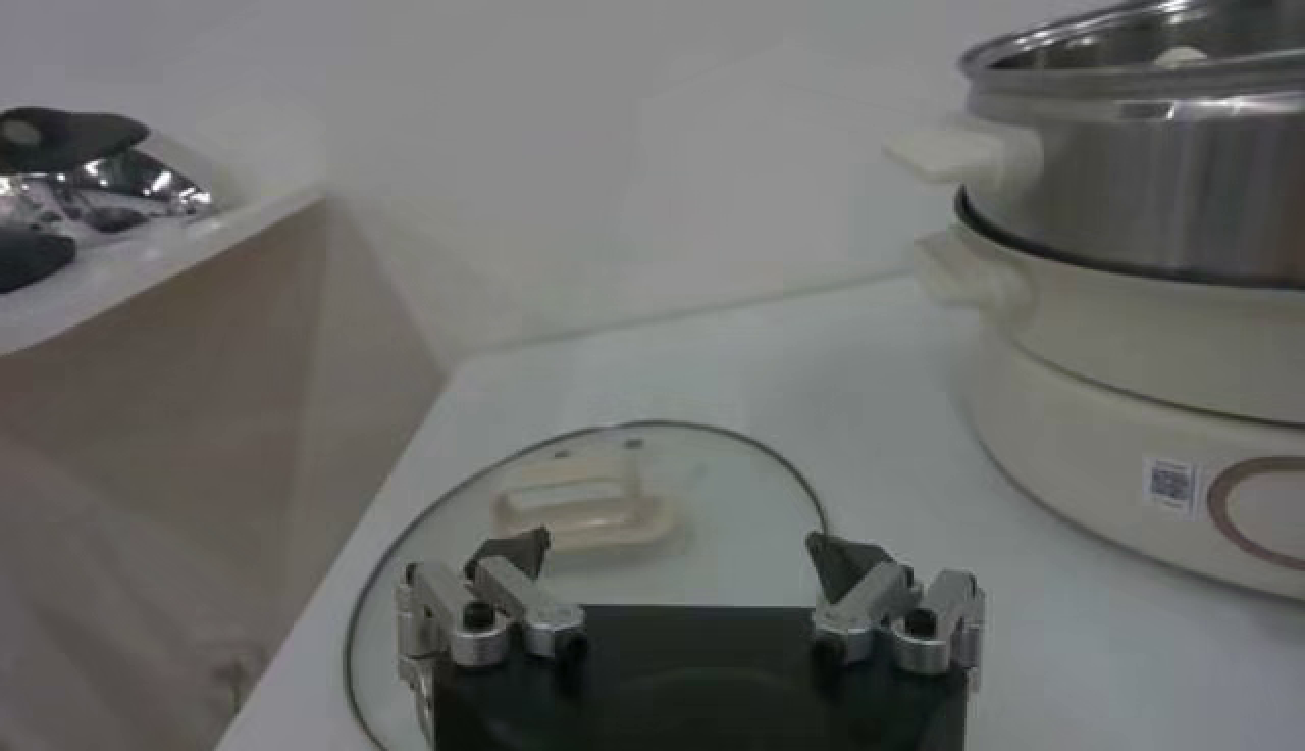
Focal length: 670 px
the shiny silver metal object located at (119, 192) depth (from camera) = 21.6 inches.
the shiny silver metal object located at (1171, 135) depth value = 8.7 inches.
